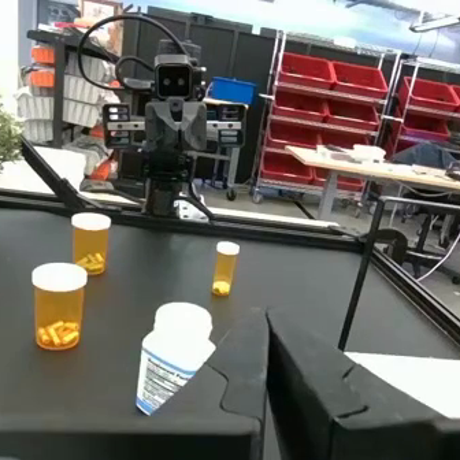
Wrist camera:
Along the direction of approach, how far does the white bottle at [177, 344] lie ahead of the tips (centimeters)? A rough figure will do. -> 17 centimeters from the fingertips.
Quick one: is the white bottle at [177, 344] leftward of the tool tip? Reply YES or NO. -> YES
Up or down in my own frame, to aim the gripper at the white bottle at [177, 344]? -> Move down.
